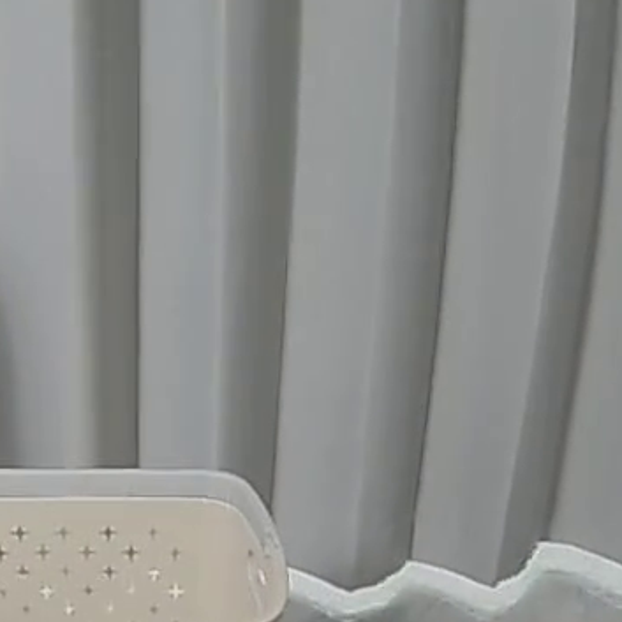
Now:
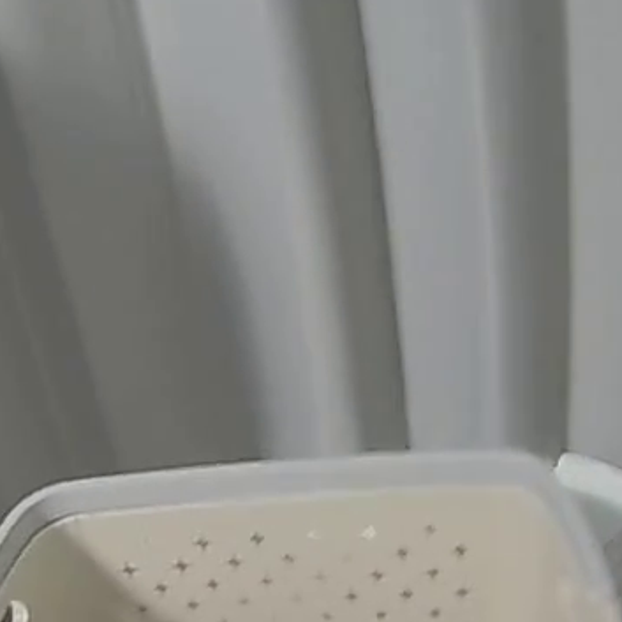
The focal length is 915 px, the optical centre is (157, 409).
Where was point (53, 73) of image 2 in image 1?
out of view
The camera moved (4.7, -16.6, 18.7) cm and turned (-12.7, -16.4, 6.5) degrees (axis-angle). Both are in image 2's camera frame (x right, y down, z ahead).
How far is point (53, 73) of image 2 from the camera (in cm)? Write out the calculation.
Match in image 1: out of view, so can't triangulate
Estimated depth ≈ 84.5 cm
